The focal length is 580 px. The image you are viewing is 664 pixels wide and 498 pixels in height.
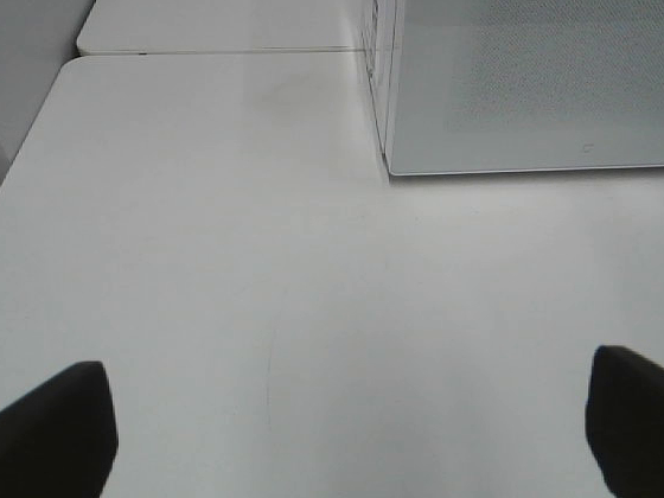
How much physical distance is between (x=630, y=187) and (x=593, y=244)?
90 millimetres

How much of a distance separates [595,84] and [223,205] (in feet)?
1.088

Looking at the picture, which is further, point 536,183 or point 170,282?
point 536,183

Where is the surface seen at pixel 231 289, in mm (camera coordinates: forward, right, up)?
(464, -79, -32)

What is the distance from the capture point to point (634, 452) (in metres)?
0.104

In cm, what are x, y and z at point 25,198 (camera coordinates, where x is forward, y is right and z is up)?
(53.6, -27.5, 4.6)

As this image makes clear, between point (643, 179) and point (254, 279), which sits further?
point (643, 179)

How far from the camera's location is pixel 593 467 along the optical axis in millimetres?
366

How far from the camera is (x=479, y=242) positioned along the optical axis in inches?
19.45

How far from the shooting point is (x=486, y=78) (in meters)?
0.464

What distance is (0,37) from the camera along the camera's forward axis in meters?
0.552

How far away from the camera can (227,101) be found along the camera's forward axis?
637 mm

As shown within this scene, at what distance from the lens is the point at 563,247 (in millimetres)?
490

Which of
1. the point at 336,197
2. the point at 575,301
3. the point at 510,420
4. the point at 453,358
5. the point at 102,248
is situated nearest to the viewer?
the point at 510,420

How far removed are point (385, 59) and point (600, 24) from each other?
164 millimetres

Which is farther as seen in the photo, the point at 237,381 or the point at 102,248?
the point at 102,248

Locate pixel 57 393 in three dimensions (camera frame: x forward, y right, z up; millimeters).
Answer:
(103, -47, -25)

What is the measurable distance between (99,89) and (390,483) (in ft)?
1.713

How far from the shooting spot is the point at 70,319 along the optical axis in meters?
0.446

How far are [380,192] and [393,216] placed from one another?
0.108 ft

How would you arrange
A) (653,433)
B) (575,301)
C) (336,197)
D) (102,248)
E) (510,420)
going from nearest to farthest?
(653,433)
(510,420)
(575,301)
(102,248)
(336,197)

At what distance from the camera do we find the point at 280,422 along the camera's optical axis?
1.272ft

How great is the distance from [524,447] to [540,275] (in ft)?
0.486
